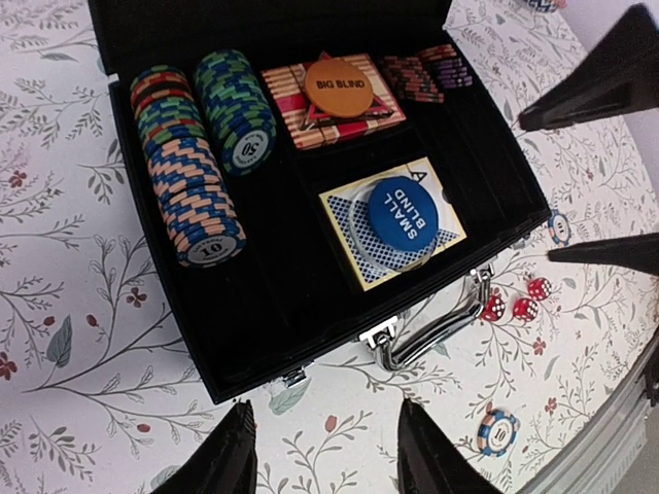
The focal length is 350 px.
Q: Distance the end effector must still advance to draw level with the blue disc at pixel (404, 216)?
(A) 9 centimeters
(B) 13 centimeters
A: B
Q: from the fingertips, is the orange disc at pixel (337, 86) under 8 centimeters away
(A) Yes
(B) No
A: B
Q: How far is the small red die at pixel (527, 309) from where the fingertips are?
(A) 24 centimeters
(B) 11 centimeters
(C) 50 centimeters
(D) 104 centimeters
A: A
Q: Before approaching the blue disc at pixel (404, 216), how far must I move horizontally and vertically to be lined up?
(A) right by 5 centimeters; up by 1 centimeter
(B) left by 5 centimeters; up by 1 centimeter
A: A
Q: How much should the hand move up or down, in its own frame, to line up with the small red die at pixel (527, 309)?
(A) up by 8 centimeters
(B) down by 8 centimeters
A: B
